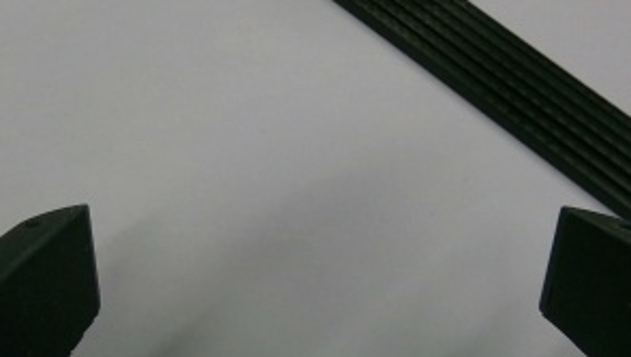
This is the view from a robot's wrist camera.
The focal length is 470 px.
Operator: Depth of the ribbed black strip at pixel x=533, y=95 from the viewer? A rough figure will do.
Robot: 0.16 meters
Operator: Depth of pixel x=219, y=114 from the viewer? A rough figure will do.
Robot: 0.15 meters
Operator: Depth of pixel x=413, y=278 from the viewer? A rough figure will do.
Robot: 0.13 meters
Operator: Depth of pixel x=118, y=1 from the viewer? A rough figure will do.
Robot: 0.17 meters
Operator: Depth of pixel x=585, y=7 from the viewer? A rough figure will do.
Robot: 0.20 meters
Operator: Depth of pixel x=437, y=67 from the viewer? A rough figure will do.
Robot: 0.16 meters
